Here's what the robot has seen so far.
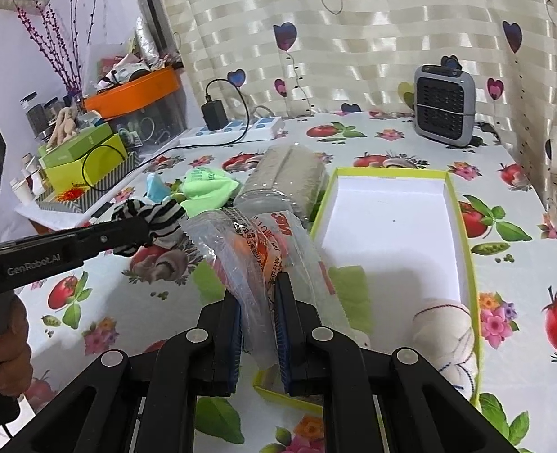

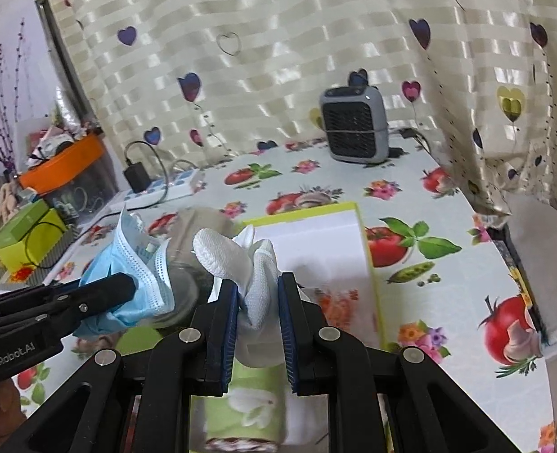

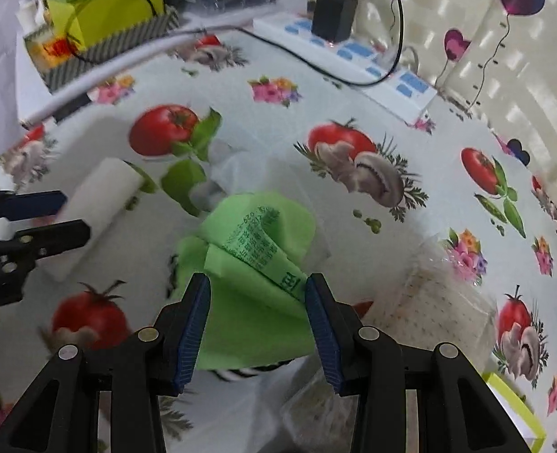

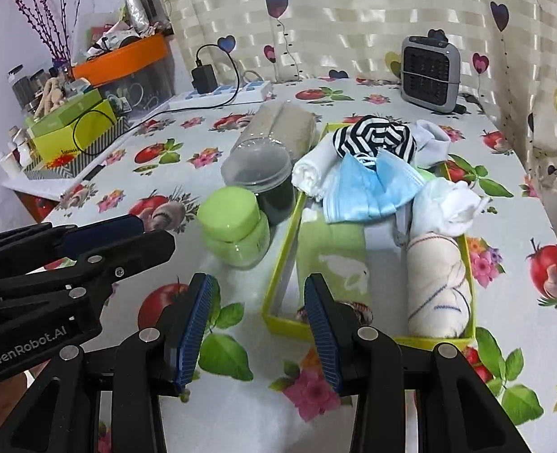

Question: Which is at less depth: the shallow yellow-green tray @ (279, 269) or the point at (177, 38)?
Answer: shallow yellow-green tray @ (279, 269)

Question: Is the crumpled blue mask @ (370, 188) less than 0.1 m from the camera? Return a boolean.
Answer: false

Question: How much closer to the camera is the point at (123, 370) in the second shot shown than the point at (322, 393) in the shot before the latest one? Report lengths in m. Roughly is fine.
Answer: 0.05

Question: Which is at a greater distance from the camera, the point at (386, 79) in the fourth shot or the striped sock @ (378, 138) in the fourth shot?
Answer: point at (386, 79) in the fourth shot

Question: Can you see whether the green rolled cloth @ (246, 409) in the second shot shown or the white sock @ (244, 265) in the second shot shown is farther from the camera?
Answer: green rolled cloth

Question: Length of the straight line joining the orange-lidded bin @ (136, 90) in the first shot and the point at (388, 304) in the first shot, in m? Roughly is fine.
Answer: 0.70

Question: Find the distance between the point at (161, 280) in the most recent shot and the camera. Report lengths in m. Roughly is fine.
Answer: 0.26

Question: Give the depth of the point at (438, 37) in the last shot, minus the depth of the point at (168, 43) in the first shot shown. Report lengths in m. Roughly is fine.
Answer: -0.22

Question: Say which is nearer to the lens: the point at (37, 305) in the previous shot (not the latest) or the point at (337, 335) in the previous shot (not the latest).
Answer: point at (337, 335) in the previous shot (not the latest)

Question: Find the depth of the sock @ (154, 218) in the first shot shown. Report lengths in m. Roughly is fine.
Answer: 0.19

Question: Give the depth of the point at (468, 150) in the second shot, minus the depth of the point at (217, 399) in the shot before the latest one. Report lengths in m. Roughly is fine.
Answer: 0.31

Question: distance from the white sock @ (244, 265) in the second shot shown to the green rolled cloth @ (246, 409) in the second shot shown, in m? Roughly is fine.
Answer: 0.12

